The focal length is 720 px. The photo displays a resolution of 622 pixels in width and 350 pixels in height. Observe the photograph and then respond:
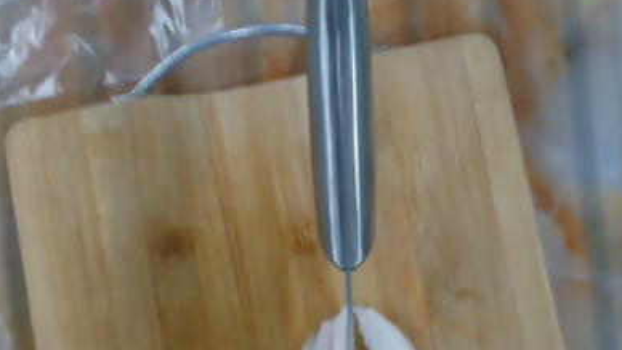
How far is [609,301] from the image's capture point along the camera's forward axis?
1.118ft

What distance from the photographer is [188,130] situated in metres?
0.344

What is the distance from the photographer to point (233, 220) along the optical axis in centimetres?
33.9

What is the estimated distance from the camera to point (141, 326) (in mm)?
338

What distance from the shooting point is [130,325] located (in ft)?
1.110

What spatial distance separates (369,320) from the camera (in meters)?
0.327

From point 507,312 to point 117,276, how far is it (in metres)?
0.180

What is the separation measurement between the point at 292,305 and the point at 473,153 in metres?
0.110

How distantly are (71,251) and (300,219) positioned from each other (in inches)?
4.20

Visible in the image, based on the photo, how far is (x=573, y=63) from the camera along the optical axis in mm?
351

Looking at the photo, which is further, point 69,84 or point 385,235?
point 69,84

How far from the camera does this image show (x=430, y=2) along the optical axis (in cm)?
35.8

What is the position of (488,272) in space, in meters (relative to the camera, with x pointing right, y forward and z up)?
(0.082, 0.329, -0.045)

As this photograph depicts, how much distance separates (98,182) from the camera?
1.132ft

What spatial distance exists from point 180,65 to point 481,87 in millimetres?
146

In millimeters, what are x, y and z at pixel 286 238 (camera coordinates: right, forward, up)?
(-12, 337, -29)

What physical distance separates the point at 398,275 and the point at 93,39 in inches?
7.30

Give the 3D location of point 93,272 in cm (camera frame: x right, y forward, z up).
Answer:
(-10.0, 34.2, -4.5)

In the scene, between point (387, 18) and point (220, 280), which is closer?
point (220, 280)

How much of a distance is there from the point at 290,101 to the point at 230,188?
0.050 metres

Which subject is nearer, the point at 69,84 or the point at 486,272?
the point at 486,272
